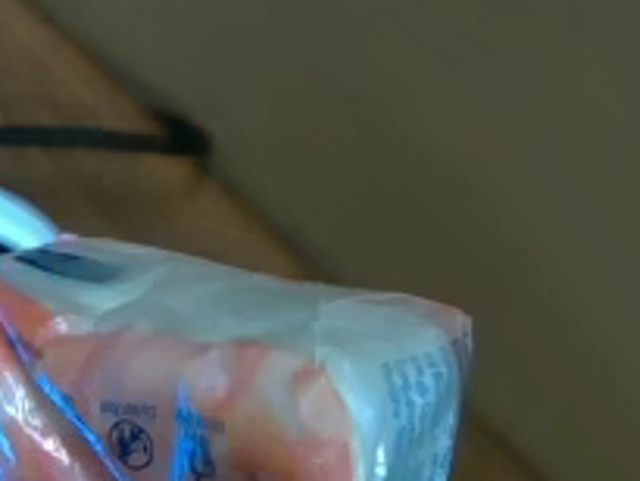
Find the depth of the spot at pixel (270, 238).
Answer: approximately 32.2 centimetres
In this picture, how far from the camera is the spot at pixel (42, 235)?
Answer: approximately 16.9 centimetres
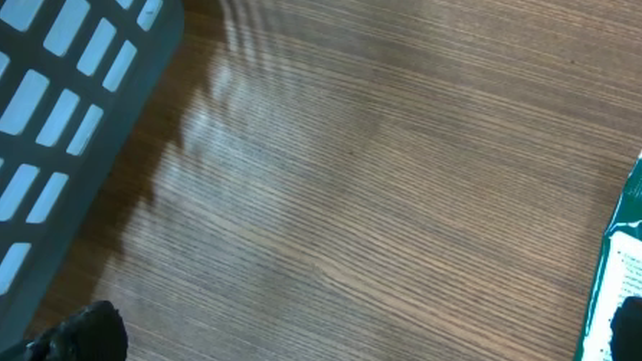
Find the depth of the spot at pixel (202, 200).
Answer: approximately 28.3 centimetres
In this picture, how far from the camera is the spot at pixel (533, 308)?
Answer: approximately 23.8 centimetres
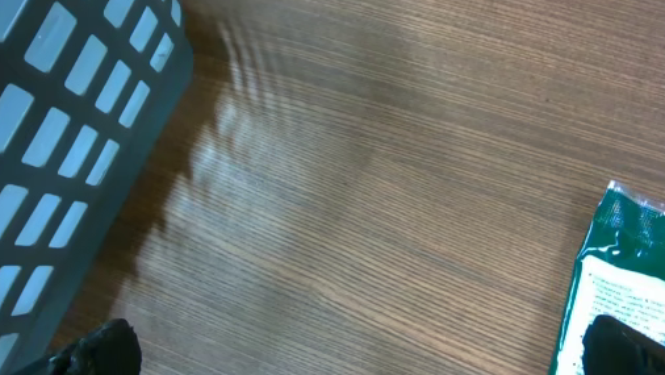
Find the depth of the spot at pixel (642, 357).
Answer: approximately 7.2 centimetres
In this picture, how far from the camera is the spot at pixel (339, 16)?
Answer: approximately 30.3 centimetres
